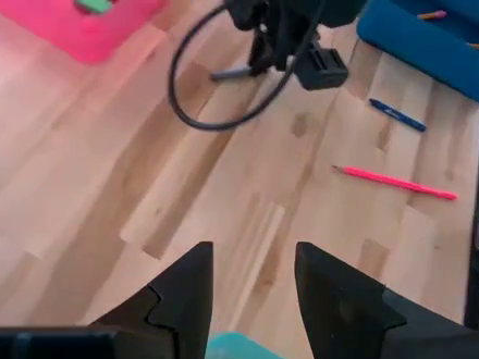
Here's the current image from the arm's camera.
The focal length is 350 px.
(1) Need the vertical delta between the gripper's pointing axis and the blue pen at <379, 104> in end-effector coordinates. Use inches. Digits only. Use signs: + is up.
Solution: 0.5
(2) What forward advance puts the fingertips level with the pink pencil at <354, 172> (inches)? Digits only.
Solution: 12.3
(3) Looking at the image, is the blue pen at <379, 104> situated on the gripper's left or right?
Solution: right
(4) How far does the hand need to go straight ahead to be even with the blue pen at <379, 104> (inches)? Digits only.
Solution: 15.8
(5) Where's the pink pencil at <354, 172> relative to the claw, left or right?
Solution: right
